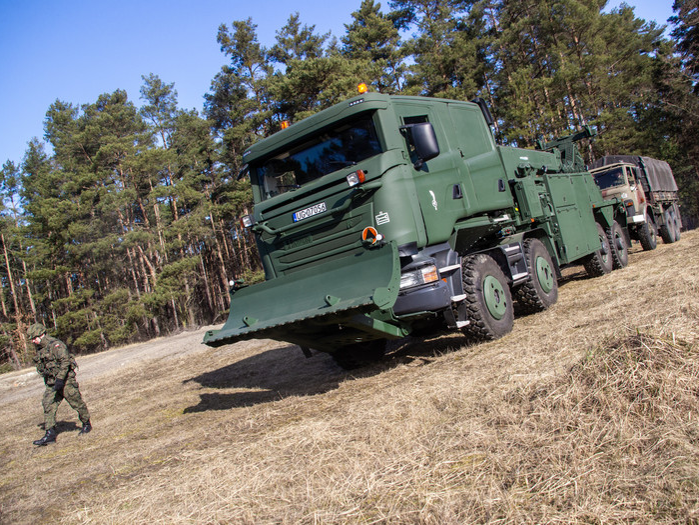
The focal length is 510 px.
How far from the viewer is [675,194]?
1833 cm

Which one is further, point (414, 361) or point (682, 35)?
point (682, 35)

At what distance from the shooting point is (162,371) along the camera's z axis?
41.5ft

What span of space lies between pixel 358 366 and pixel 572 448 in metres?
4.83

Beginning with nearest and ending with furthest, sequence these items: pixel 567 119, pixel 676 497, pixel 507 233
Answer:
pixel 676 497, pixel 507 233, pixel 567 119

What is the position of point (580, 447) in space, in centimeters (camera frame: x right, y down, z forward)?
(117, 94, 257)

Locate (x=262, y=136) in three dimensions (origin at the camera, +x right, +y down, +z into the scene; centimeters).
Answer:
(-498, -719, 2955)

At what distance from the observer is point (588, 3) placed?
29.8m

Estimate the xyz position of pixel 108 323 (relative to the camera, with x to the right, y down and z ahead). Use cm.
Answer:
(-1476, 374, 3197)

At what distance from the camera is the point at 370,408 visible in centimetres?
448

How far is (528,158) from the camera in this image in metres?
8.32

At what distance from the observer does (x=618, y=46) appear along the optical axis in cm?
3435

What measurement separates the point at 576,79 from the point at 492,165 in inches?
946

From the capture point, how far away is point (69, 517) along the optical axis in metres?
3.76

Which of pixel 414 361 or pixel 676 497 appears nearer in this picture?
pixel 676 497

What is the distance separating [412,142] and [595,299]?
3653mm

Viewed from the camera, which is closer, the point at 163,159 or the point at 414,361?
the point at 414,361

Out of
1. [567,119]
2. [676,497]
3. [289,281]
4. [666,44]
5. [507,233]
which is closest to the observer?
[676,497]

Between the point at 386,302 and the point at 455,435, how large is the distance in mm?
1834

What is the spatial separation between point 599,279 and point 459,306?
5.29 meters

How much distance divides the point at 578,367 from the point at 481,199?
3.67m

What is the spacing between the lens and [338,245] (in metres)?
5.83

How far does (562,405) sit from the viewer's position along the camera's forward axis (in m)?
3.06
